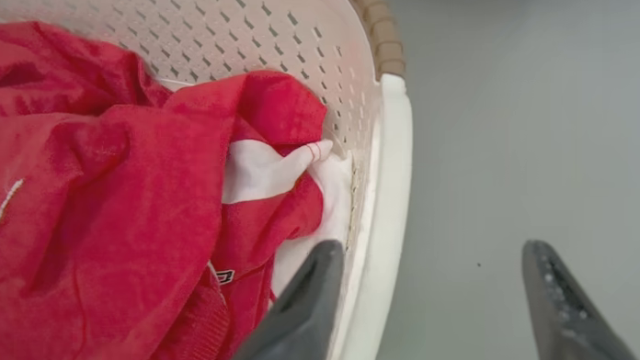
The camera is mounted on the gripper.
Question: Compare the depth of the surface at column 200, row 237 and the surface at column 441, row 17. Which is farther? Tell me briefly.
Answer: The more distant is the surface at column 441, row 17.

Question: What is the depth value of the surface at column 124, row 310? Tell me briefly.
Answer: Maybe 25.6 centimeters.

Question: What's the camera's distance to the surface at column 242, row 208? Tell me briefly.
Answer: 29.7 centimeters from the camera.

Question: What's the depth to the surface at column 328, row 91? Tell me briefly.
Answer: That's 28.2 centimeters.

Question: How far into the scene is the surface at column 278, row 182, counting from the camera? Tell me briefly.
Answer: The surface at column 278, row 182 sits about 30.3 centimeters away.

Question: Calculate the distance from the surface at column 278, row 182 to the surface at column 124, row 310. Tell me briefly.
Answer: I get 11.0 centimeters.

